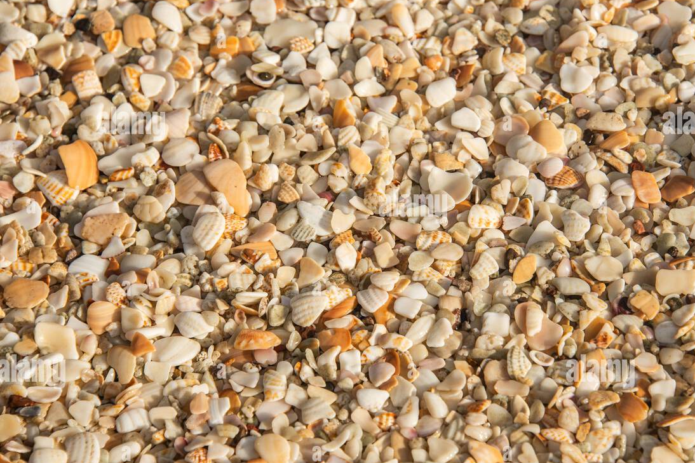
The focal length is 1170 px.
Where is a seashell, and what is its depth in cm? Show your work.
Location: (230, 183)
Edge pixels: (215, 161), (248, 214)
Size in pixels = √((248 - 215)² + (214 - 161)²) = 62 px
Actual size ≈ 1.9 cm
Depth = focal length · actual size / size in pixels = 1170 · 1.9 / 62 = 35.9 cm
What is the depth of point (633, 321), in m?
0.33
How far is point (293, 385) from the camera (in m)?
0.33
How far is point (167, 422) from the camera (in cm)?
31.9
